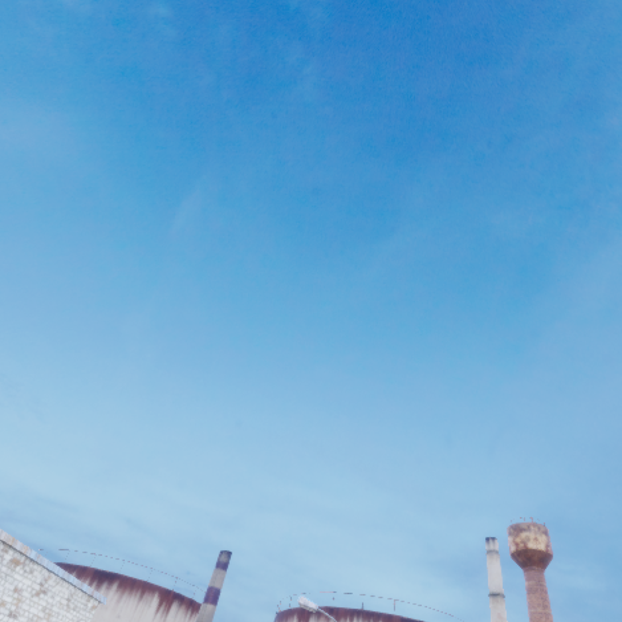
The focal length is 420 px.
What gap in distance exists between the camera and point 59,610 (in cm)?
2507

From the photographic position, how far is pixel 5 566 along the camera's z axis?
2164 cm

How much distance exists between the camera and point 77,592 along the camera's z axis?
26554 millimetres

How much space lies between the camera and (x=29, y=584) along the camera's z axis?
23.1 m

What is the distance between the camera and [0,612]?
21.3 m

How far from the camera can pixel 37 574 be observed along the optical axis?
2355cm

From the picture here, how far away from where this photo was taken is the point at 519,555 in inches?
2776
